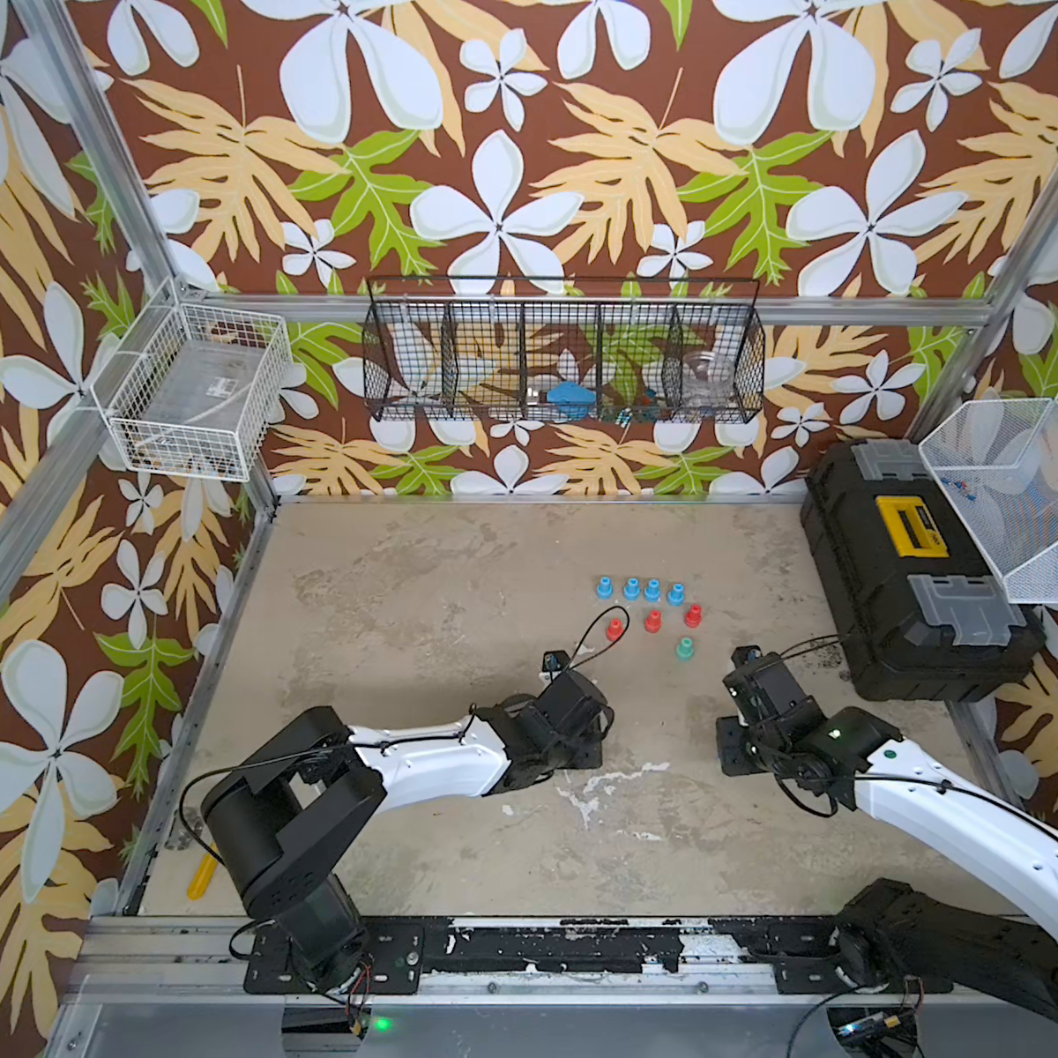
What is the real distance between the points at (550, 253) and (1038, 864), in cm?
85.8
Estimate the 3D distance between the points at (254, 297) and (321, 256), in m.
0.130
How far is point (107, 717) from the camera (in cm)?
81.5
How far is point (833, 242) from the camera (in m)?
0.891
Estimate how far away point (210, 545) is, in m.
1.078
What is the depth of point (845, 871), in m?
0.824
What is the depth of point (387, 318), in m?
0.943
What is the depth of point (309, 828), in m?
0.451
